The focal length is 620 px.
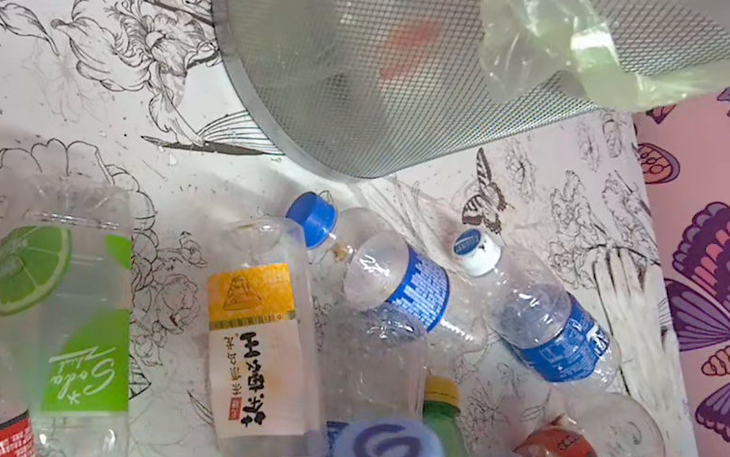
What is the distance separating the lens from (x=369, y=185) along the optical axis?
0.509m

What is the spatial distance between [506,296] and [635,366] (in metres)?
0.283

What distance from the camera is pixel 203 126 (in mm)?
394

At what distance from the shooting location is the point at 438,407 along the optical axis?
0.445 m

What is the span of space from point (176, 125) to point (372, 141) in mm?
127

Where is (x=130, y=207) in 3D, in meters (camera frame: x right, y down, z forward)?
(-0.136, -0.011, 0.341)

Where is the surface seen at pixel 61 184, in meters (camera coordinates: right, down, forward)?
(-0.164, -0.022, 0.311)

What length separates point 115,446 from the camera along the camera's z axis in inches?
9.94

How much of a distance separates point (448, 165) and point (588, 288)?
22.8cm

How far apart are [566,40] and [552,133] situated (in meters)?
0.509

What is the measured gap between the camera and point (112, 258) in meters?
0.265

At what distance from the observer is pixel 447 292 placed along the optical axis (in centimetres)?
44.3

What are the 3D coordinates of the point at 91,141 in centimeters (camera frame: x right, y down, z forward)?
(-15.7, -4.6, 33.0)

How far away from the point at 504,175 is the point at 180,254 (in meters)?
0.391

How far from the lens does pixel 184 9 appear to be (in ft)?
1.327

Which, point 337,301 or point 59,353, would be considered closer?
point 59,353

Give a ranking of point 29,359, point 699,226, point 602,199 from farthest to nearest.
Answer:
1. point 699,226
2. point 602,199
3. point 29,359

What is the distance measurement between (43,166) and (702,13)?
0.995ft

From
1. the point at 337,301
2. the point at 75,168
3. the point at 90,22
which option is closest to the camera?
the point at 75,168

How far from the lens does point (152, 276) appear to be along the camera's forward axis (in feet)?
1.124

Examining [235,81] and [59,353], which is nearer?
[59,353]

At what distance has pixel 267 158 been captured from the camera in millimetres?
431

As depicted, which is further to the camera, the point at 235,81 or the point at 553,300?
the point at 553,300
